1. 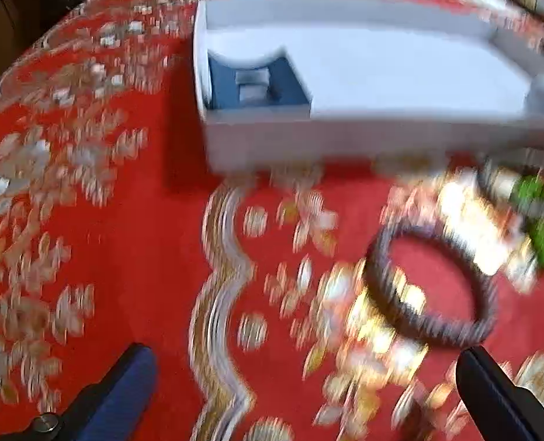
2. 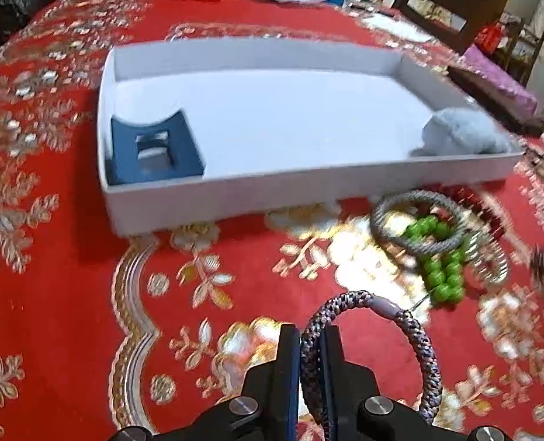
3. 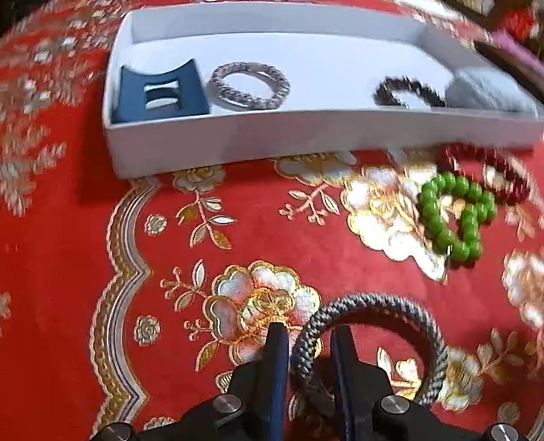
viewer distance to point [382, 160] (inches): 8.3
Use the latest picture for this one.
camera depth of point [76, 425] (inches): 3.9
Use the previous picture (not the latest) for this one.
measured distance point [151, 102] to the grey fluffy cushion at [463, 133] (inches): 9.9
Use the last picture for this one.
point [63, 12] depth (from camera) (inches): 15.7
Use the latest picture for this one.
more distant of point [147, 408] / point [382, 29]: point [382, 29]
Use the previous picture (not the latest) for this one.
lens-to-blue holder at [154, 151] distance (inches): 8.5
